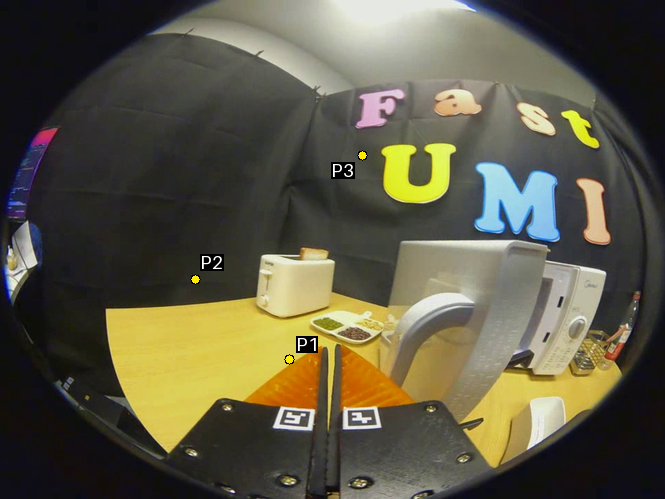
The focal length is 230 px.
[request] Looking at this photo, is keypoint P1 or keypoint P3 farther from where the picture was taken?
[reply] keypoint P3
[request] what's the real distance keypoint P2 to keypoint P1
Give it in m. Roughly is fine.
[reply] approximately 0.66 metres
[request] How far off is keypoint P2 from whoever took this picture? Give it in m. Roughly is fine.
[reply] approximately 0.77 metres
